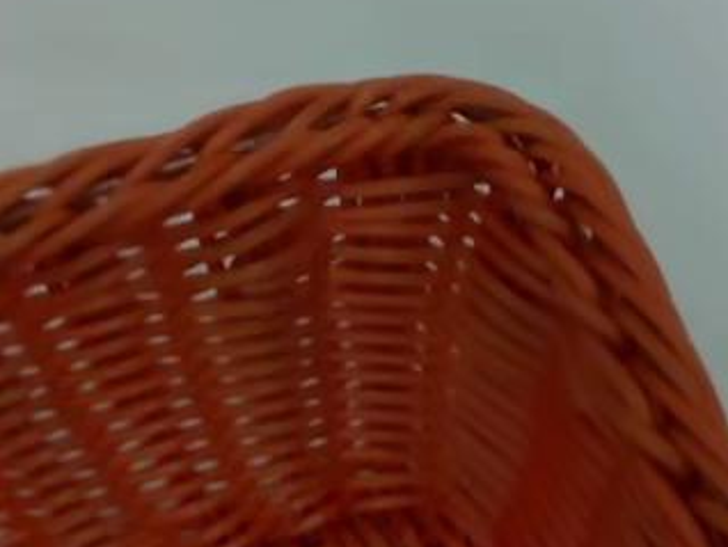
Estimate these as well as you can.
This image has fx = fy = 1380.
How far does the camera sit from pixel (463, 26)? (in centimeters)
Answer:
From where the picture was taken, pixel (463, 26) is about 40.0 cm away.
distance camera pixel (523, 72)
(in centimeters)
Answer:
The distance from the camera to pixel (523, 72) is 38.7 cm.
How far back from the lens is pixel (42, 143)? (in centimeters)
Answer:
In camera coordinates, pixel (42, 143) has a depth of 37.0 cm.
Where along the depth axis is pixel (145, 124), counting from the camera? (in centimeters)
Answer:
Pixel (145, 124) sits 37.4 cm from the camera.
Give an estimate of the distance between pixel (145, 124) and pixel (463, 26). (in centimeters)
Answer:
The 3D distance between pixel (145, 124) and pixel (463, 26) comes to 9.6 cm.
